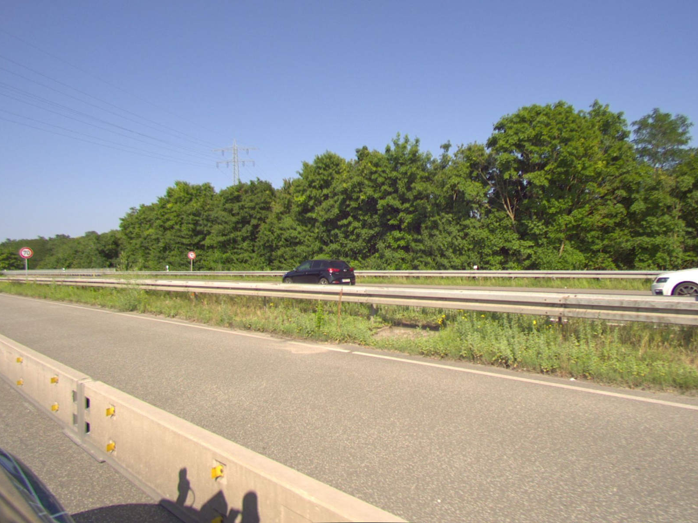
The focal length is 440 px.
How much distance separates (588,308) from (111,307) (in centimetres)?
1617

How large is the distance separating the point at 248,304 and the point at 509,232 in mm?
18246

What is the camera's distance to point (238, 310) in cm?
1265

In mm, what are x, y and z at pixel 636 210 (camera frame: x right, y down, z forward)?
(17417, -2994, 25598)

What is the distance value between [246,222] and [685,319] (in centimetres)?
3981

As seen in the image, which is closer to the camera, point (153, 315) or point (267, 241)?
point (153, 315)

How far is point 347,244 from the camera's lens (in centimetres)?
3370

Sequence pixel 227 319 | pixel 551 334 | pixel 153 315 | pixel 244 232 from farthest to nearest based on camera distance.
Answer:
pixel 244 232 > pixel 153 315 > pixel 227 319 > pixel 551 334

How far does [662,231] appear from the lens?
20856 mm

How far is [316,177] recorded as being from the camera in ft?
115

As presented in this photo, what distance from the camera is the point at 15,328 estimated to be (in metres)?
11.7

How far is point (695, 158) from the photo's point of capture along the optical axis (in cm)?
2197

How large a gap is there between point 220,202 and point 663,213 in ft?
128

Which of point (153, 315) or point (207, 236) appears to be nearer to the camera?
point (153, 315)

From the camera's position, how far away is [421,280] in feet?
81.9

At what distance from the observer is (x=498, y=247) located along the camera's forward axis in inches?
1015

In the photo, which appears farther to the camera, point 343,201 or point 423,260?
point 343,201

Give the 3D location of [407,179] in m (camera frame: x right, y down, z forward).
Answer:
(3.90, -5.33, 28.87)

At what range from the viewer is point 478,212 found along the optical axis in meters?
28.1

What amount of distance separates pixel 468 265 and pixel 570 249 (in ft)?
19.4

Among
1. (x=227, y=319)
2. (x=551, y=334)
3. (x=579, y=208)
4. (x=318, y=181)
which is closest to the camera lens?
(x=551, y=334)

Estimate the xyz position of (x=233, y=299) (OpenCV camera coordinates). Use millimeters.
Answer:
(-3588, 1160, 13758)

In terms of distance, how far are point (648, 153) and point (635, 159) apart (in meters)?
0.93
